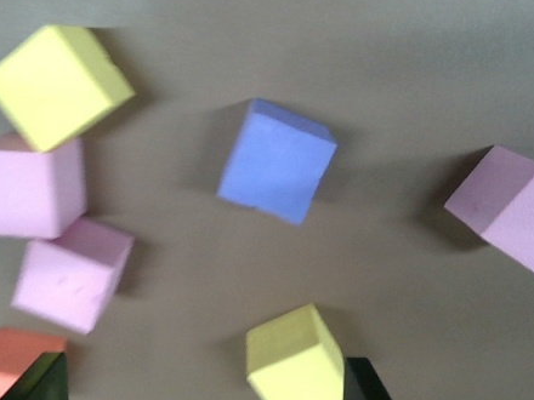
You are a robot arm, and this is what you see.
What translation, sideways and vertical only, points the jaws at the pink cube at (521, 206)? [inches]
=> right by 8 in, then up by 2 in
What's the approach distance from the fingertips to the pink-red block at (9, 352)? [inches]
=> approximately 9 in
In 3D, how far are the fingertips from the yellow cube at (295, 355)? [inches]
=> approximately 8 in
Report the horizontal and vertical correction that brings the gripper in line with the yellow block at (57, 83). [inches]
=> left by 4 in, then up by 5 in
Tell the distance of the fingers tips to the pink block at (26, 192). [inches]
=> approximately 9 in
Can you confirm the pink-red block at (9, 352) lies to the right of the end effector? Write 1 for yes and 0 for no.
=> 0
Along the gripper's forward direction, how far do the fingertips have left to the yellow block at (57, 83)? [inches]
=> approximately 6 in
